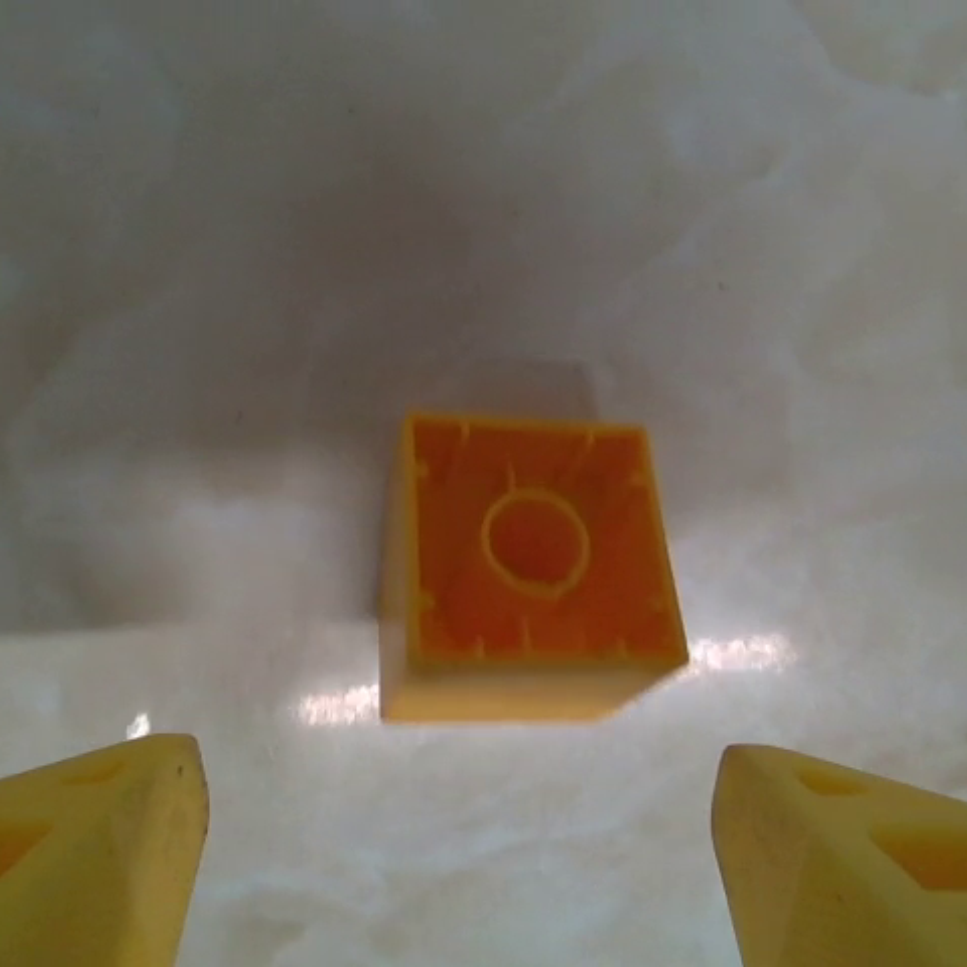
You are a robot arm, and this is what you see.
Tell me whether the hand should shift up or down, as the wrist camera sees it, to point at the orange-yellow lego near <530, 575>. -> up
How far forward is the orange-yellow lego near <530, 575>, measured from the fingertips along where the gripper points (inches)? Digits only. -> 0.5
How far does the orange-yellow lego near <530, 575> sit to either side of the jaws (inches)? Digits only. Positive means right. -> 0.3
